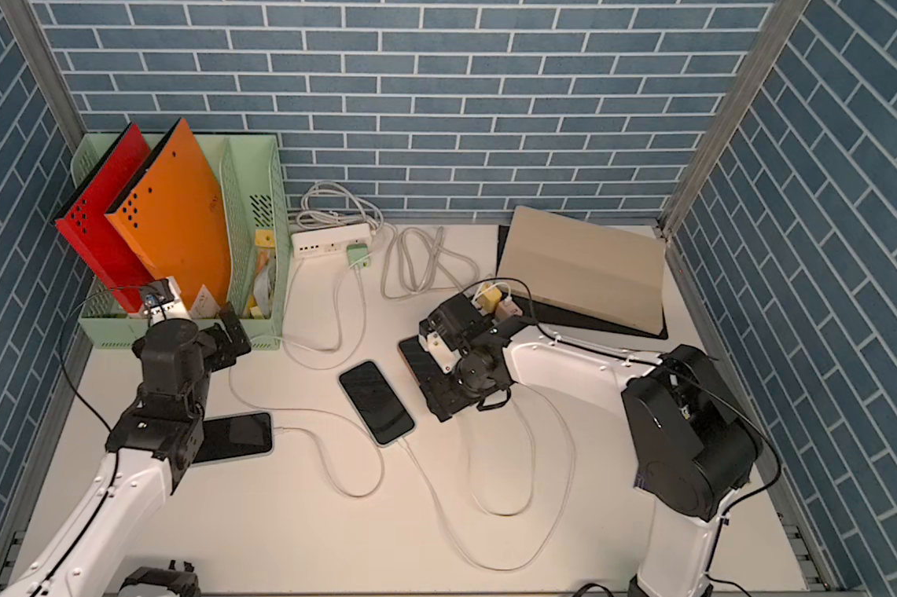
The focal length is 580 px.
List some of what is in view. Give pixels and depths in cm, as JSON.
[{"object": "phone with green case", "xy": [371, 400], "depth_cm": 96.7}, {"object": "green file organizer", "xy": [90, 152], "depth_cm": 100.2}, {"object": "white cable of left phone", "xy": [329, 412], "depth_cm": 96.2}]
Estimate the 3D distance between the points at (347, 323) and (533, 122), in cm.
50.9
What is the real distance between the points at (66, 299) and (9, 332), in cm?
16.8
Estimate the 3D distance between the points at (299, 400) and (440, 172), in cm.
53.1
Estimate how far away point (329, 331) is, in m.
1.06
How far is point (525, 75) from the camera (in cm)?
100.4
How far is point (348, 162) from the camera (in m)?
1.15
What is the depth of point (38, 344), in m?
0.99
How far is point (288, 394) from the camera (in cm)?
98.6
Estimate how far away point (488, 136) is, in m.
1.11
